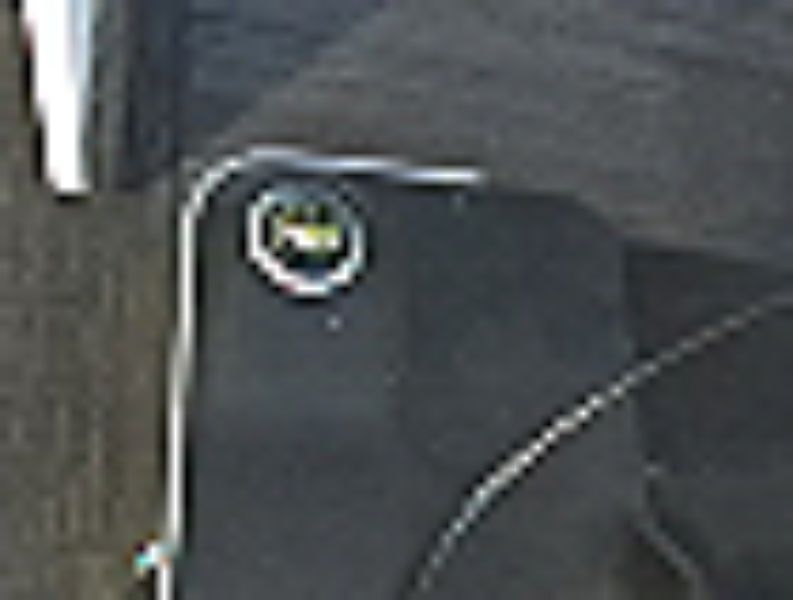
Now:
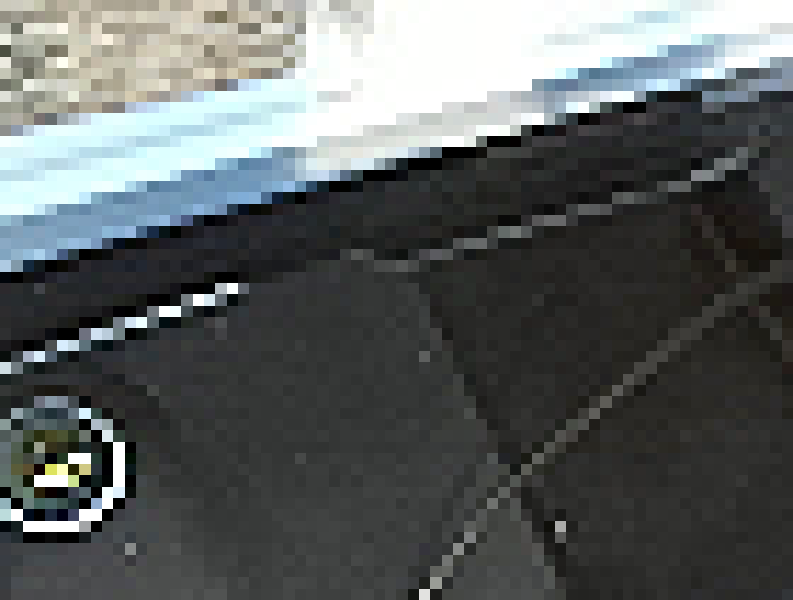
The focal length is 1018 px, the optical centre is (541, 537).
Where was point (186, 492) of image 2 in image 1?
[392, 304]
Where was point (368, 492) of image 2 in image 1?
[527, 366]
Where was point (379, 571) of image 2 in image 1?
[512, 425]
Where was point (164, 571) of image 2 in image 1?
[353, 352]
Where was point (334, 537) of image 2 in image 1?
[490, 386]
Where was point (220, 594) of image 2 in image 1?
[389, 387]
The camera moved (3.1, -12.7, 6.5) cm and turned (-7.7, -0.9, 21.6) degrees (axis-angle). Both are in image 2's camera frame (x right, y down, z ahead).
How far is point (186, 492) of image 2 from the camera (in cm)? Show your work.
Same point in image 1: (392, 304)
Lens distortion: small
With the camera's turn undone = (392, 304) rotated by (7.7, 0.9, -21.6) degrees = (299, 231)
Shift in y = 231 - 492 = -261 px
Pixels from centre = 231 - 537 = -306 px
Depth = (focal length · move down - pixels from centre · move ahead) / shift = (1018 · (-12.7) - (-306) · 6.5) / (-261) = (-12928.6 - (-1989)) / (-261) = -10939.6 / (-261) = 41.9 cm
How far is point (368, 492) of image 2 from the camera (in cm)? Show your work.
Same point in image 1: (527, 366)
Lens distortion: small
With the camera's turn undone = (527, 366) rotated by (7.7, 0.9, -21.6) degrees = (453, 240)
Shift in y = 240 - 492 = -252 px
Pixels from centre = 240 - 537 = -297 px
Depth = (focal length · move down - pixels from centre · move ahead) / shift = (1018 · (-12.7) - (-297) · 6.5) / (-252) = (-12928.6 - (-1930.5)) / (-252) = -10998.1 / (-252) = 43.6 cm
